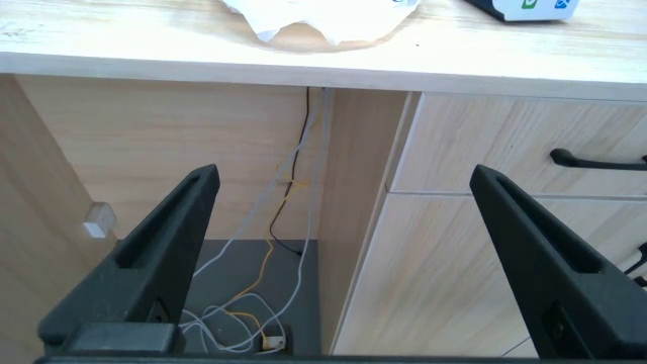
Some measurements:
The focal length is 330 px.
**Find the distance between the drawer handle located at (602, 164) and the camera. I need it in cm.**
35.7 cm

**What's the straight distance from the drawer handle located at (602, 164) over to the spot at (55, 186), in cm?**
108.2 cm

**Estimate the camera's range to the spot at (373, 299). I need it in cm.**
56.8 cm

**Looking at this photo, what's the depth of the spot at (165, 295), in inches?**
3.3 in

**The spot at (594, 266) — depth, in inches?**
3.3 in

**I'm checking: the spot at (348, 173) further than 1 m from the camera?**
no

